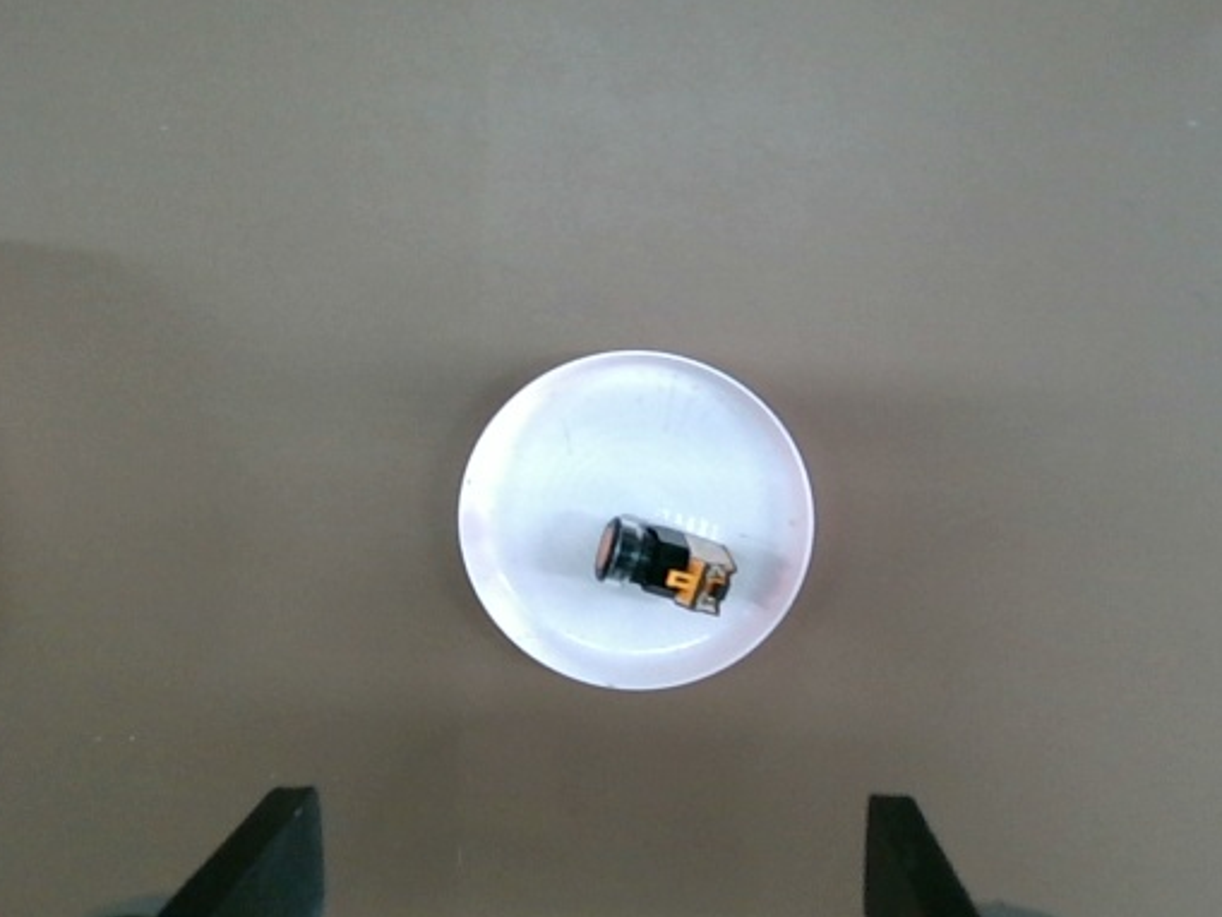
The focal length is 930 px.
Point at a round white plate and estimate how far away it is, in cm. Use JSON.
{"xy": [654, 438], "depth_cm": 49.2}
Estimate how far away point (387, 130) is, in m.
0.46
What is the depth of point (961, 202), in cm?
46.5
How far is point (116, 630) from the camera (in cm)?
52.2
